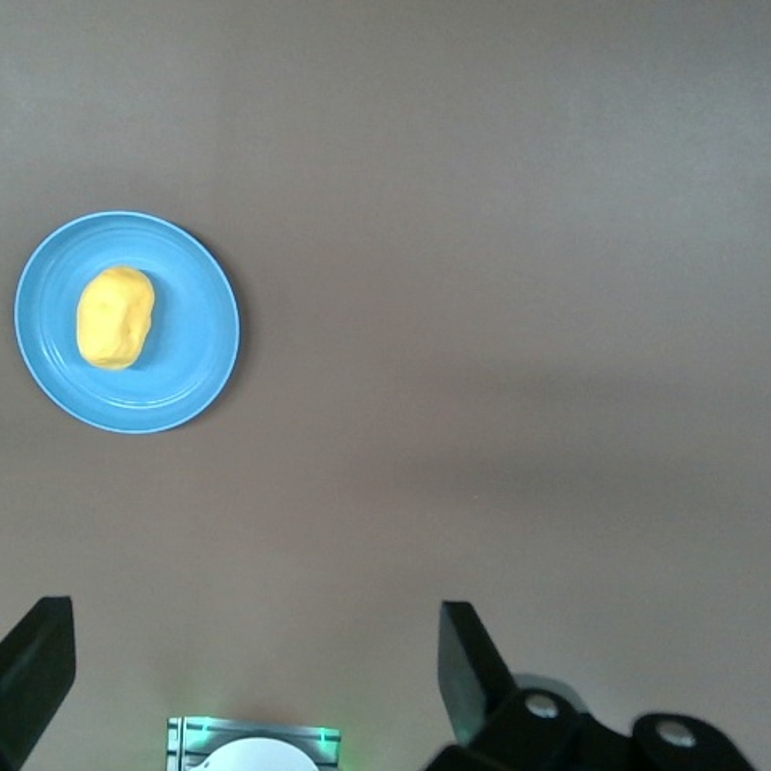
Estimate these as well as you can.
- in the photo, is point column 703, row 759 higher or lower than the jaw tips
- Lower.
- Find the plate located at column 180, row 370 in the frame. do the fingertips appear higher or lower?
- Lower.
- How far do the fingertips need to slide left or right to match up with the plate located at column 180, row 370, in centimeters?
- Left: 10.0 cm.
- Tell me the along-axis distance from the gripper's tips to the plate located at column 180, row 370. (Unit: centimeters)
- About 42.0 cm.
